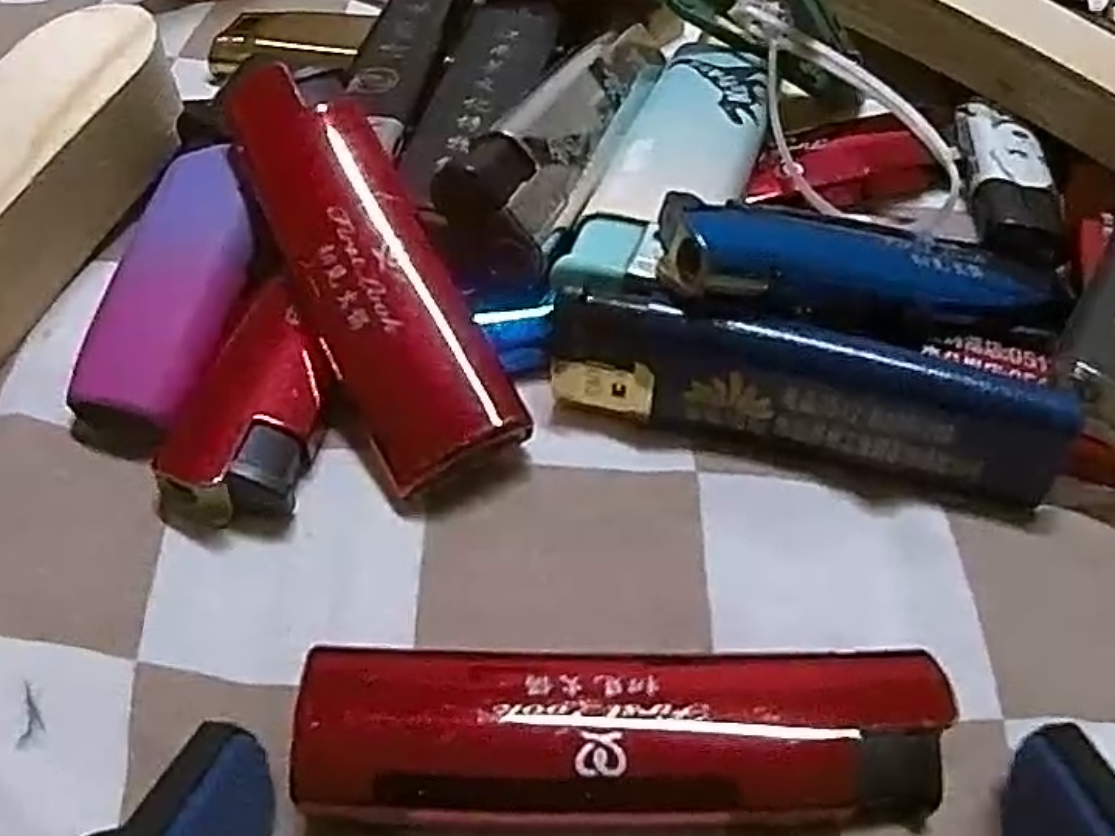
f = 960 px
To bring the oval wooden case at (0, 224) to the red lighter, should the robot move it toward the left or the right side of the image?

Right

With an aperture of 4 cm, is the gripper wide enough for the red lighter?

Yes

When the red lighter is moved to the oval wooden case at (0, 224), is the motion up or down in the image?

Up

